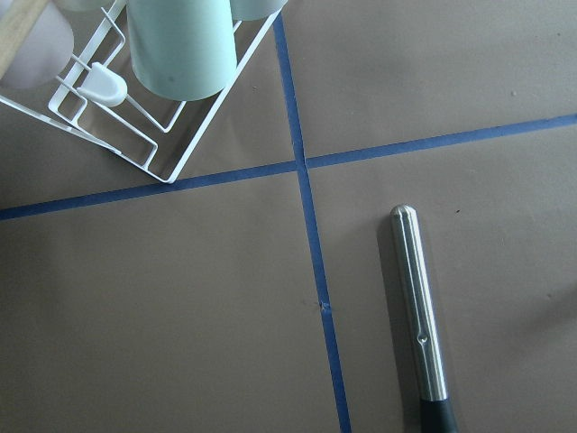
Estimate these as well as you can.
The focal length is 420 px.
How far into the scene is the point at (407,49), counting from the camera in cm?
39.2
Distance, the point at (263,50) to the point at (169,76) in cm?
14.0
the depth at the point at (314,382) in cm?
38.7
Of the point at (59,20) and the point at (69,317), which has the smaller depth?
point at (59,20)
Which has the larger depth value, the point at (169,76) or the point at (263,50)?
point at (263,50)
Using depth, how far is the point at (232,402) from the point at (407,49) in cm?
36.7
what depth is the point at (232,402) at
(Unit: cm)
38.7
